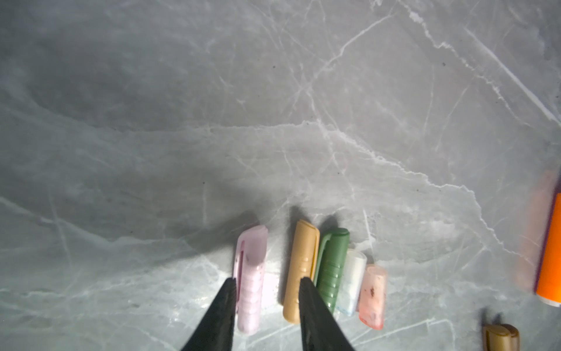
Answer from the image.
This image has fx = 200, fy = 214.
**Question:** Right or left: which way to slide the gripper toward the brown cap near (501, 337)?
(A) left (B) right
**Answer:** B

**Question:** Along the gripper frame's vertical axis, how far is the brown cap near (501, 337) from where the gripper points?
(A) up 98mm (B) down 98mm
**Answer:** B

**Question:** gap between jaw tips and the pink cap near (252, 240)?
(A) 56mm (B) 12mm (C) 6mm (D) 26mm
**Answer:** D

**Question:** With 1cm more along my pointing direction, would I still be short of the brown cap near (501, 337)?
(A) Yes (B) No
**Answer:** A

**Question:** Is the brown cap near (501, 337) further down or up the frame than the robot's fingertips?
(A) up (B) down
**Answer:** B

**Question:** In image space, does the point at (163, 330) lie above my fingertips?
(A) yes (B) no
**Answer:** B

